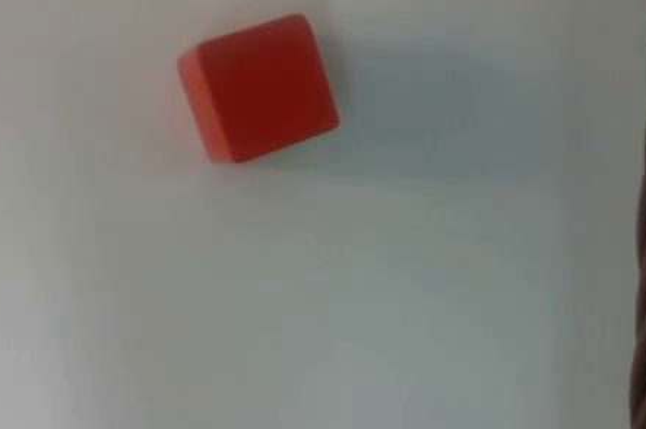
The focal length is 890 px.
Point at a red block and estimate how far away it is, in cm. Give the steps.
Pixel: (260, 88)
Edge pixels: (193, 112), (324, 68)
Apparent size = sqrt((324 - 193)^2 + (112 - 68)^2) = 138 px
True size: about 3.6 cm
Depth = focal length * true size / apparent size = 890 * 3.6 / 138 = 23.2 cm
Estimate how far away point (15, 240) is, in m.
0.23
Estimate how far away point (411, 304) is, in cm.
27.5
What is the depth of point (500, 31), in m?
0.27
